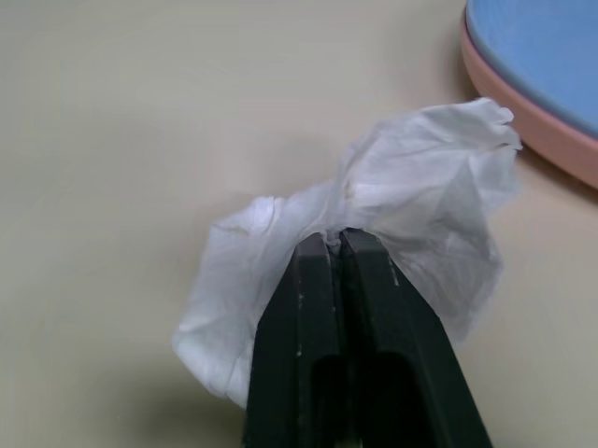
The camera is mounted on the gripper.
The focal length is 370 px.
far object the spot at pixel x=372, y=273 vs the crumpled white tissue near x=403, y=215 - The crumpled white tissue near x=403, y=215.
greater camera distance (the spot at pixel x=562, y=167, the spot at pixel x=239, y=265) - The spot at pixel x=562, y=167.
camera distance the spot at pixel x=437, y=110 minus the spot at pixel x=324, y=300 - 2.8 cm.
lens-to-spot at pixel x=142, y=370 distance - 9.0 cm.
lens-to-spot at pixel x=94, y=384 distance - 9.2 cm.
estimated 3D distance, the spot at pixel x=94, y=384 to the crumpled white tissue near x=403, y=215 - 9.0 cm.
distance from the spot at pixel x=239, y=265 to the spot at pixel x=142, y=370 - 3.5 cm.
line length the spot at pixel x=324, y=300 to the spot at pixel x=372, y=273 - 1.1 cm.
